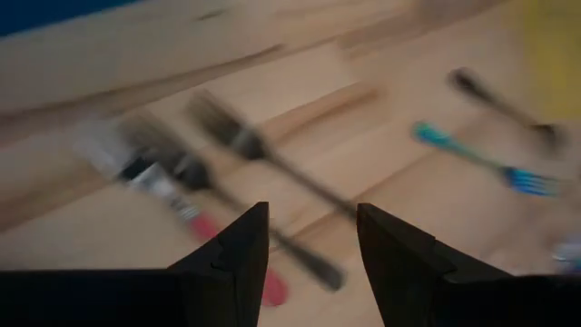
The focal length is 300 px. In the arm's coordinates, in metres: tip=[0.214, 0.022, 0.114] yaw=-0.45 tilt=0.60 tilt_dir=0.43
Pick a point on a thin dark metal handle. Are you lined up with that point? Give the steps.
Thin dark metal handle: at (331, 198)
Spot straight below the gripper: (239, 207)
Gap right in the picture ≈ 0.081 m
Gap up in the picture ≈ 0.006 m
Picture right, in the arm's axes = (cos(yaw), sin(yaw)) = (cos(-0.45), sin(-0.45)) = (0.900, -0.435)
Picture up, in the arm's axes = (-sin(yaw), cos(yaw)) = (0.435, 0.900)
Move = gap right × picture right + gap up × picture up = 0.081 × (0.900, -0.435) + 0.006 × (0.435, 0.900) = (0.076, -0.030) m
New position = tip + move = (0.214, 0.022) + (0.076, -0.030) = (0.290, -0.008) m
Distance to move = √(0.076² + (-0.030)²) = 0.082 m
Lined up (within 0.02 m)? 0.082 ≥ 0.02, so no
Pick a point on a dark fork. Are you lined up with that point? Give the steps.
Dark fork: at (222, 125)
Spot straight below the gripper: (239, 207)
Gap right in the picture ≈ -0.014 m
Gap up in the picture ≈ 0.062 m
Picture right, in the arm's axes = (cos(yaw), sin(yaw)) = (cos(-0.45), sin(-0.45)) = (0.900, -0.435)
Picture up, in the arm's axes = (-sin(yaw), cos(yaw)) = (0.435, 0.900)
Move = gap right × picture right + gap up × picture up = -0.014 × (0.900, -0.435) + 0.062 × (0.435, 0.900) = (0.014, 0.062) m
New position = tip + move = (0.214, 0.022) + (0.014, 0.062) = (0.228, 0.084) m
Distance to move = √(0.014² + 0.062²) = 0.064 m
Lined up (within 0.02 m)? 0.064 ≥ 0.02, so no
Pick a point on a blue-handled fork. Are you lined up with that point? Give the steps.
Blue-handled fork: at (529, 183)
Spot straight below the gripper: (239, 207)
Gap right in the picture ≈ 0.367 m
Gap up in the picture ≈ 0.023 m
Picture right, in the arm's axes = (cos(yaw), sin(yaw)) = (cos(-0.45), sin(-0.45)) = (0.900, -0.435)
Picture up, in the arm's axes = (-sin(yaw), cos(yaw)) = (0.435, 0.900)
Move = gap right × picture right + gap up × picture up = 0.367 × (0.900, -0.435) + 0.023 × (0.435, 0.900) = (0.340, -0.139) m
New position = tip + move = (0.214, 0.022) + (0.340, -0.139) = (0.554, -0.117) m
Distance to move = √(0.340² + (-0.139)²) = 0.367 m
Lined up (within 0.02 m)? 0.367 ≥ 0.02, so no
